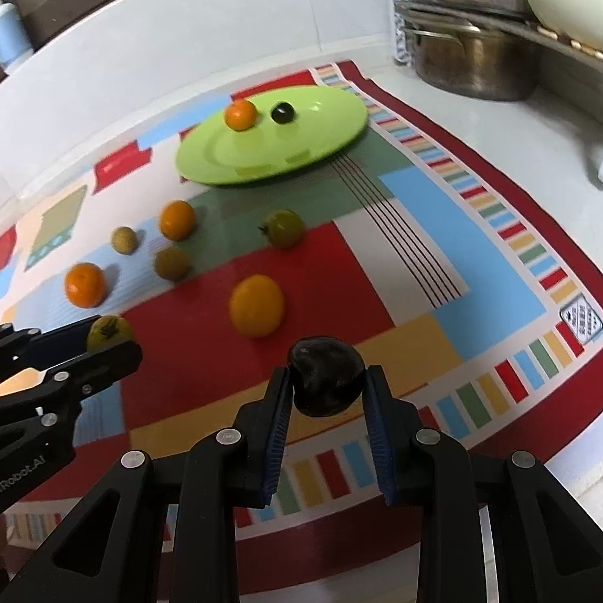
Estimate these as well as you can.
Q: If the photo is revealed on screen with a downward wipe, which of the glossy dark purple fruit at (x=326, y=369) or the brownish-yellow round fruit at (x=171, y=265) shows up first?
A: The brownish-yellow round fruit
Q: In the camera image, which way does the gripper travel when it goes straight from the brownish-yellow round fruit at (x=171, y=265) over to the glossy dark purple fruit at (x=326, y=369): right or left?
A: Right
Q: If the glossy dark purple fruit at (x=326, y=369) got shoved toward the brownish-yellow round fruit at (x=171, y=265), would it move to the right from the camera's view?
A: No
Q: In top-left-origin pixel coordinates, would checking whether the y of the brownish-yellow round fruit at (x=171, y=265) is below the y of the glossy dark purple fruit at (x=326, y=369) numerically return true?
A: Yes
